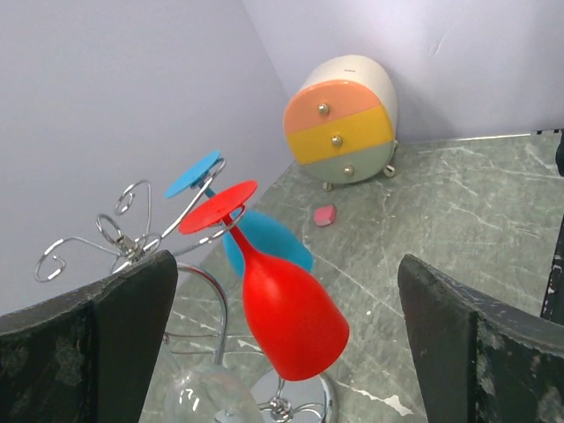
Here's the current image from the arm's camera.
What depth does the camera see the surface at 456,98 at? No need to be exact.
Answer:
Approximately 33in
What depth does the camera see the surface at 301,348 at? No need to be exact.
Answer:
Approximately 13in
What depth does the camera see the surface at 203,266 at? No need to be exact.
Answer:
Approximately 36in
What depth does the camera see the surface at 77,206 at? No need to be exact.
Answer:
Approximately 29in
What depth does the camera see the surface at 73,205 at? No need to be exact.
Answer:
Approximately 29in
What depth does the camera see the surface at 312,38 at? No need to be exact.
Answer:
Approximately 37in
